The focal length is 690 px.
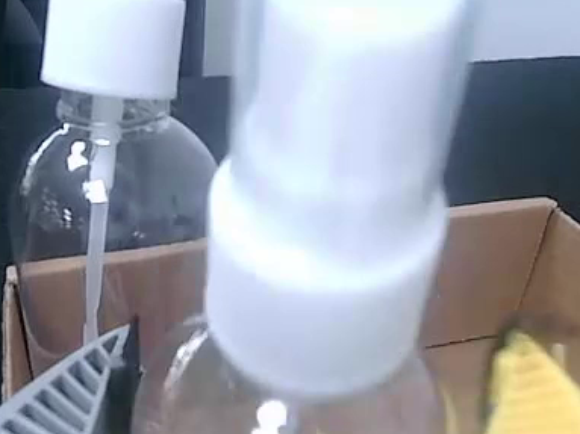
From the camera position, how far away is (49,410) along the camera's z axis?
0.099 meters

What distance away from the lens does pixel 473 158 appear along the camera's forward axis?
36.9cm

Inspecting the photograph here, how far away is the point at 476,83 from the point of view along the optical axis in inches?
17.79

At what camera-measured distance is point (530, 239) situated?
0.670 feet

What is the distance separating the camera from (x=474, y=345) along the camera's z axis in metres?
0.227

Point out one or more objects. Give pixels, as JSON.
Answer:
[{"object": "capped spray bottle", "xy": [332, 226]}]

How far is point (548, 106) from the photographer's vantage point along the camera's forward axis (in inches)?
17.15

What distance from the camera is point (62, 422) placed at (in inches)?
3.84
